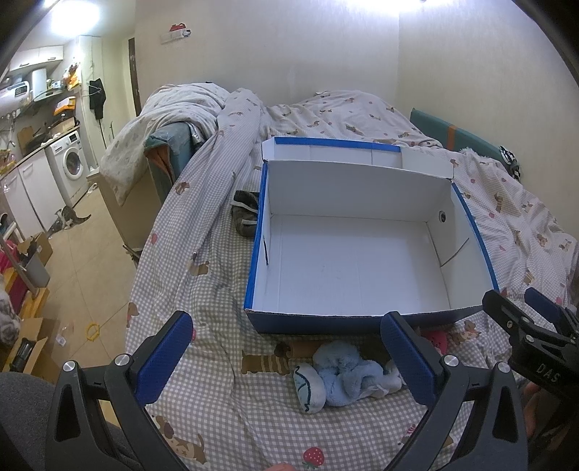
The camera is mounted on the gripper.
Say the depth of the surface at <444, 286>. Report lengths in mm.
The surface at <444, 286> appears at a camera distance of 330 mm.

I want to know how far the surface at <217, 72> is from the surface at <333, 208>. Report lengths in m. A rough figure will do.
The vector from the surface at <217, 72> to the surface at <333, 208> has a length of 1.53 m.

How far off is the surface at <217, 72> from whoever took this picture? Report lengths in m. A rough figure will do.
The camera is separated from the surface at <217, 72> by 1.18 m.

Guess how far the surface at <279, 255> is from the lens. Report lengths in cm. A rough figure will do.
The estimated depth of the surface at <279, 255> from the camera is 37 cm.

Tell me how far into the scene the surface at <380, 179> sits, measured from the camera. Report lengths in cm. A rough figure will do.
The z-distance from the camera to the surface at <380, 179> is 33 cm.

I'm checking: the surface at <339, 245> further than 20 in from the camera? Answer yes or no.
No

